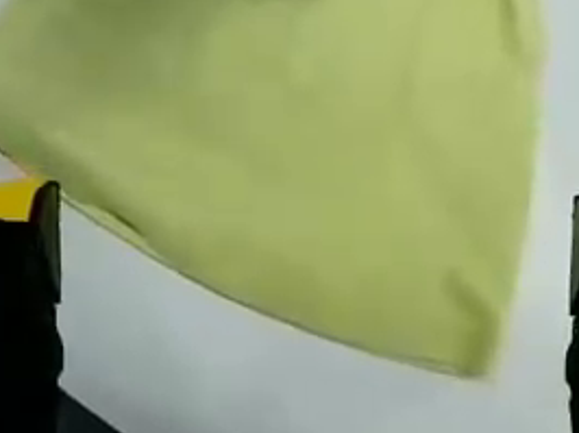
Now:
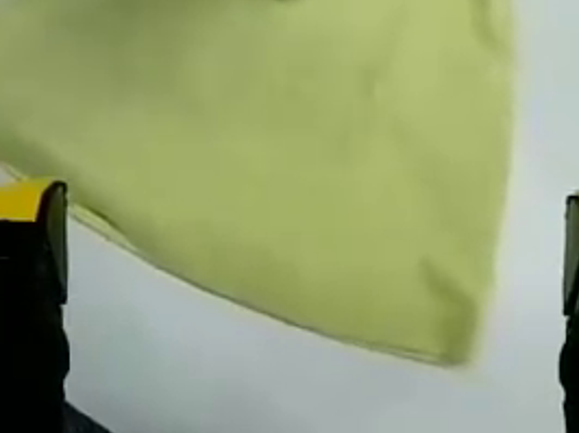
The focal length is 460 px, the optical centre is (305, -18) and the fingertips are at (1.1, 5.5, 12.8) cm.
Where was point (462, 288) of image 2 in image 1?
[484, 300]
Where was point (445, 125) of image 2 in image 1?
[467, 135]
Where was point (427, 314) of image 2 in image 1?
[447, 325]
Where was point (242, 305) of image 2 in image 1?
[257, 311]
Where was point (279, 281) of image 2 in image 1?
[295, 287]
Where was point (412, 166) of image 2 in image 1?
[433, 175]
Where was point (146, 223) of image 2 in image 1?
[161, 224]
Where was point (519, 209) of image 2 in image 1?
[541, 221]
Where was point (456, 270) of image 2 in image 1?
[477, 283]
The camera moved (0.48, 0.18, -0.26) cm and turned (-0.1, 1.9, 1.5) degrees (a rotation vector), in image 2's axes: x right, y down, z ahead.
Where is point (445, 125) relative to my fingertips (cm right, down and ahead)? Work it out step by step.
Same point in image 1: (467, 135)
Lens distortion: too large to triangulate
Depth by eye ≈ 19.6 cm
Right of the camera ≈ 6.3 cm
Down from the camera ≈ 6.5 cm
From the fingertips = (right, down, depth) − fingertips = (6.3, 6.5, 19.6) − (1.1, 5.5, 12.8) = (5.2, 1.0, 6.8) cm
Between the fingers? no
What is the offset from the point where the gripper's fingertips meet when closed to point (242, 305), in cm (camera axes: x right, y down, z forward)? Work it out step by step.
Same point in image 1: (257, 311)
Lens distortion: too large to triangulate
Depth by eye ≈ 14.7 cm
Right of the camera ≈ -2.5 cm
Down from the camera ≈ 12.7 cm
From the fingertips = (right, down, depth) − fingertips = (-2.5, 12.7, 14.7) − (1.1, 5.5, 12.8) = (-3.6, 7.2, 1.9) cm
Between the fingers? no
